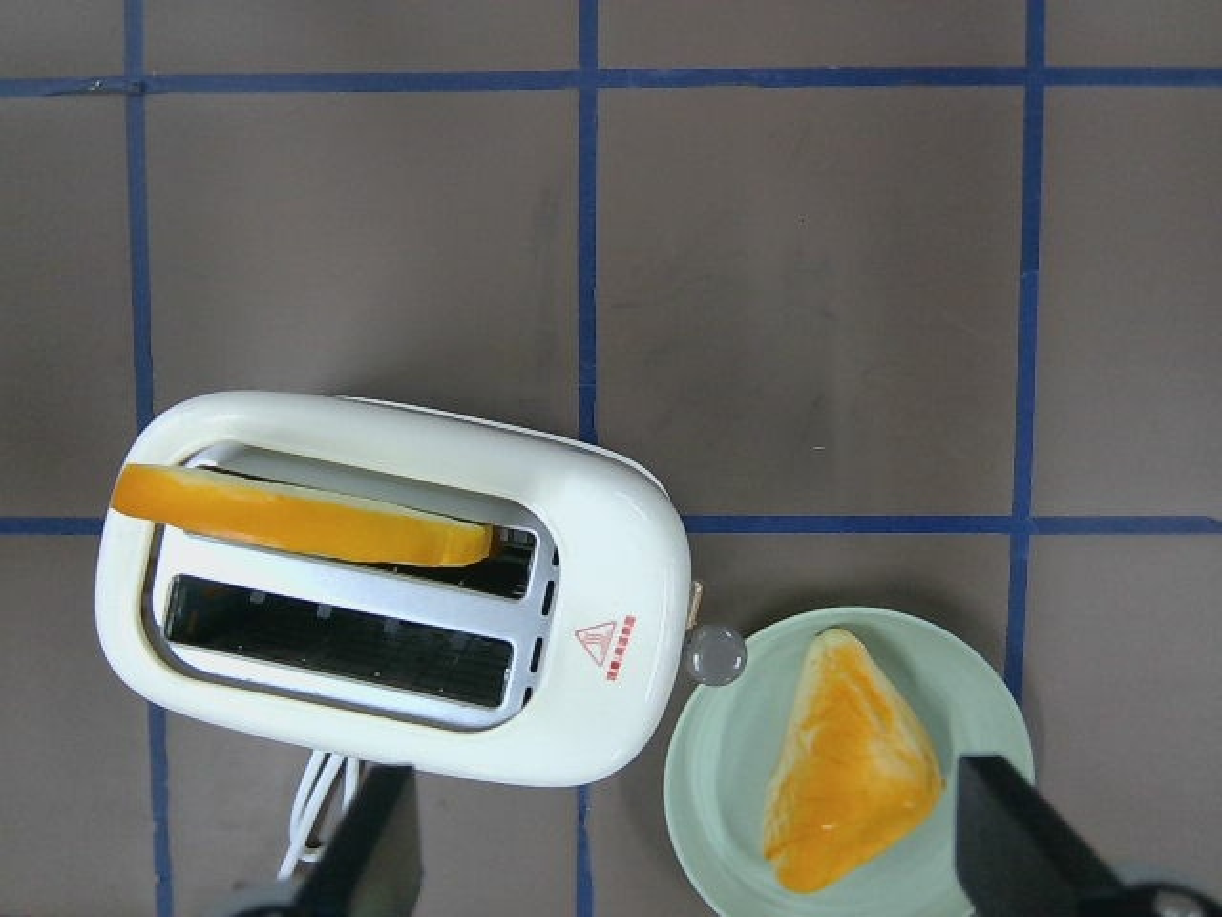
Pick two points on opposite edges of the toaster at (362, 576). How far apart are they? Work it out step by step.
Real size ~ 22.0 cm
Opposite edges: (103, 525), (682, 641)
Size in the image = sqrt((682 - 103)**2 + (641 - 525)**2) = 591 px
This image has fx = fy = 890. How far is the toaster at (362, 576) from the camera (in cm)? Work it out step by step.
Distance = focal length * real size / size in the image = 890 * 22.0 / 591 = 33.1 cm
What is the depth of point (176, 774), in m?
0.509
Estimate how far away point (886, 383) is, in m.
0.483
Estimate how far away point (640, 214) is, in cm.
47.8
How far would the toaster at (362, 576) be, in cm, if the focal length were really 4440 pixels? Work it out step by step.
Distance = focal length * real size / size in the image = 4440 * 22.0 / 591 = 165.3 cm
